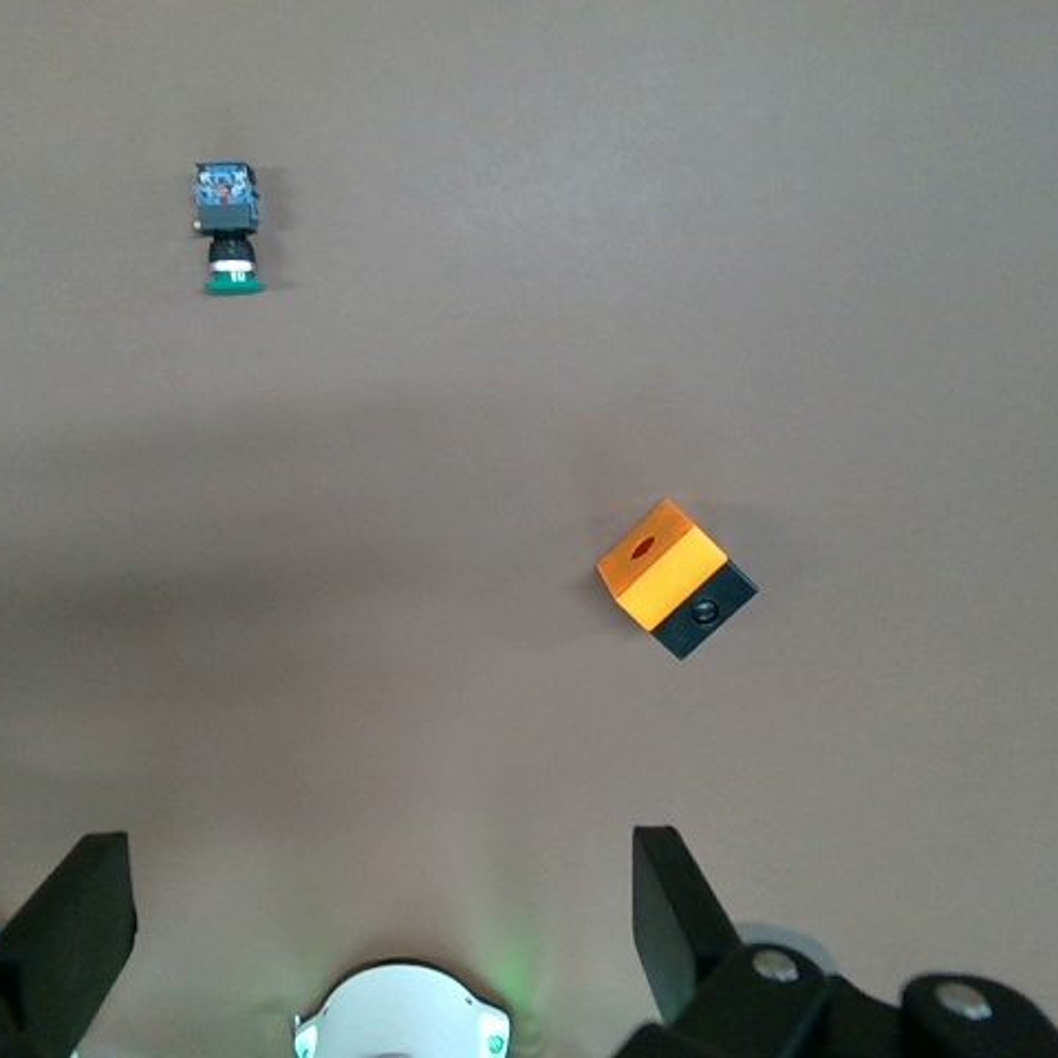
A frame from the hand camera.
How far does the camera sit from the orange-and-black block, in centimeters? Depth: 55.9 cm.
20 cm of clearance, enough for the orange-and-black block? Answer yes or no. Yes
